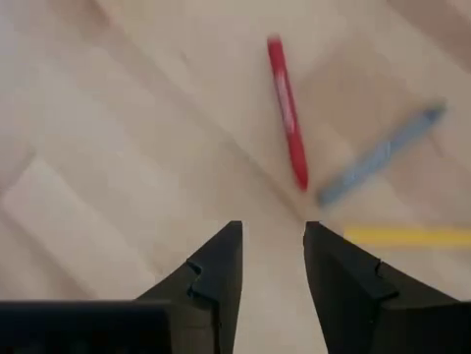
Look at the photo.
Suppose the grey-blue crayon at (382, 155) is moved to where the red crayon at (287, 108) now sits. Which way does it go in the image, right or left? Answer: Left.
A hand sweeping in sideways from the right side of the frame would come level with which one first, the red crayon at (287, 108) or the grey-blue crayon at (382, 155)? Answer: The grey-blue crayon.
